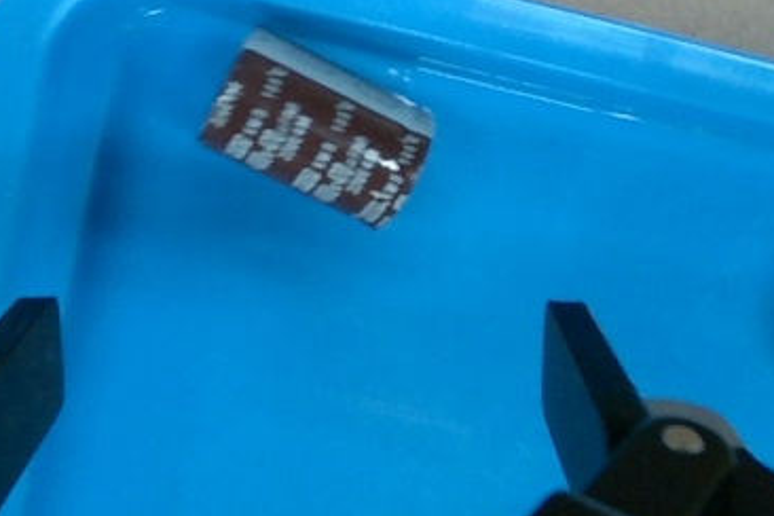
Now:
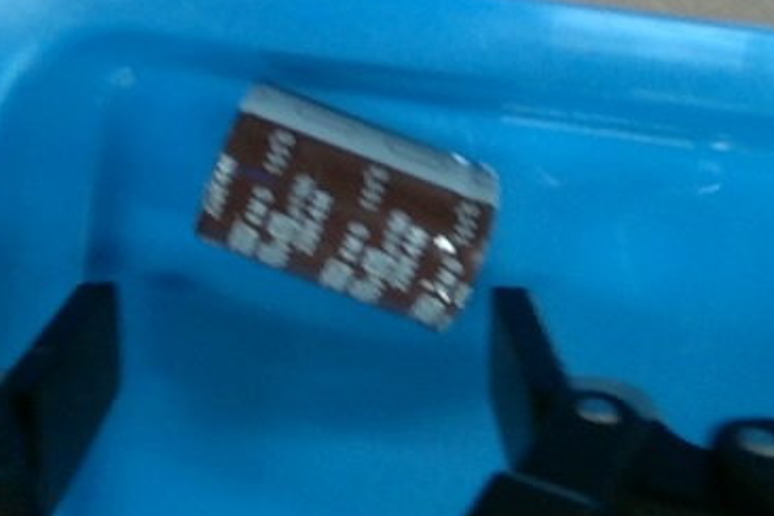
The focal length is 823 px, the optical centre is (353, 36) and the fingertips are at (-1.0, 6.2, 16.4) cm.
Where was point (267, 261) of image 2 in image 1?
[253, 165]
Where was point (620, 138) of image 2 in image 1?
[532, 97]
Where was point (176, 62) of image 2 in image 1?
[195, 5]
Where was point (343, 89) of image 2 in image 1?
[324, 39]
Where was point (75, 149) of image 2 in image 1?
[104, 65]
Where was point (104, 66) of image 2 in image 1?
[139, 3]
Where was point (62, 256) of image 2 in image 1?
[86, 150]
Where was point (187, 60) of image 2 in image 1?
[203, 4]
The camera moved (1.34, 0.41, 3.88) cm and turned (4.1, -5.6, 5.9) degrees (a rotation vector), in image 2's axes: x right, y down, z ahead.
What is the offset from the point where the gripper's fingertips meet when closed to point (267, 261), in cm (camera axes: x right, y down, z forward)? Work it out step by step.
In image 1: (253, 165)
Lens distortion: small
Corrected for the turn = (253, 165) rotated by (-4.1, 5.6, -5.9) degrees = (350, 231)
Shift in x = 350 - 267 = 83 px
Pixels from centre = 350 - 353 = -3 px
Depth = (focal length × move right - pixels from centre × move ahead) / shift = (823 × 1.34 - (-3) × 3.88) / 83 = (1102.82 - (-11.64)) / 83 = 1114.46 / 83 = 13.4 cm
Right of the camera = (x - centre x) × depth / focal length = (267 - 353) × 13.4 / 823 = -1.4 cm
Down from the camera = (y - centre y) × depth / focal length = (261 - 36) × 13.4 / 823 = 3.7 cm
From the fingertips = (right, down, depth) - fingertips = (-1.4, 3.7, 13.4) - (-1.0, 6.2, 16.4) = (-0.4, -2.5, -3.0) cm
If I closed now, would that point be between the fingertips? no
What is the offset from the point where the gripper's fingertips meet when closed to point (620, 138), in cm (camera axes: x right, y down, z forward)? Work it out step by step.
In image 1: (532, 97)
Lens distortion: small
Corrected for the turn = (532, 97) rotated by (-4.1, 5.6, -5.9) degrees = (629, 135)
Shift in x = 629 - 620 = 9 px, too small to triangulate
Depth ≈ 15.3 cm
Right of the camera = (x - centre x) × depth / focal length = (620 - 353) × 15.3 / 823 = 5.0 cm
Down from the camera = (y - centre y) × depth / focal length = (138 - 36) × 15.3 / 823 = 1.9 cm
From the fingertips = (right, down, depth) - fingertips = (5.0, 1.9, 15.3) - (-1.0, 6.2, 16.4) = (6.0, -4.3, -1.1) cm
If I closed now, would that point be between the fingertips? no
